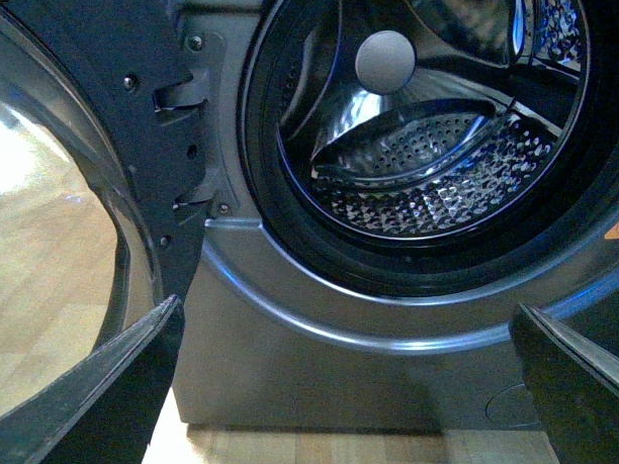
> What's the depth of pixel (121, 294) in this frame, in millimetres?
I'd say 260 mm.
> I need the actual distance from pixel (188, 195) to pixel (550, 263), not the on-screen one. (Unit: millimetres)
389 mm
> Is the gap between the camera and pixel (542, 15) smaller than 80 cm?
yes
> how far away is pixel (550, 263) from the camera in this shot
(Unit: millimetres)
Around 445 mm.
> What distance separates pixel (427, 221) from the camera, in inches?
That's 21.2 in.
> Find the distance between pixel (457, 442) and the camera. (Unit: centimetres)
I'd estimate 61.8 cm.
